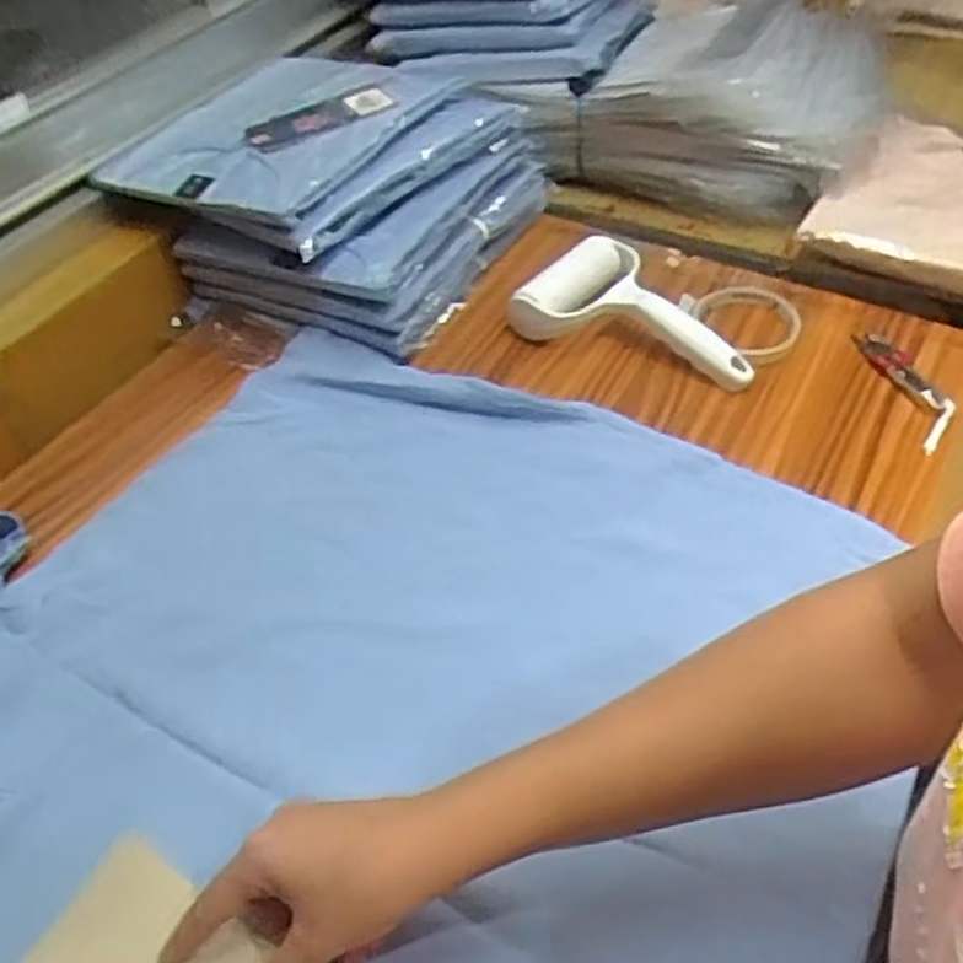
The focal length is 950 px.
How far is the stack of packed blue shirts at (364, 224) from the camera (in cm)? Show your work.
Edges: (111, 160), (489, 264)
True size ≈ 32.8 cm
Size in the image = √((489 − 111)² + (264 − 160)²) = 392 px
Distance from the camera = focal length × true size / size in the image = 950 × 32.8 / 392 = 79.5 cm
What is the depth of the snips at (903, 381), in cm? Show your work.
Edges: (857, 334), (933, 453)
True size ≈ 10.6 cm
Size in the image = √((933 − 857)² + (453 − 334)²) = 141 px
Distance from the camera = focal length × true size / size in the image = 950 × 10.6 / 141 = 71.4 cm
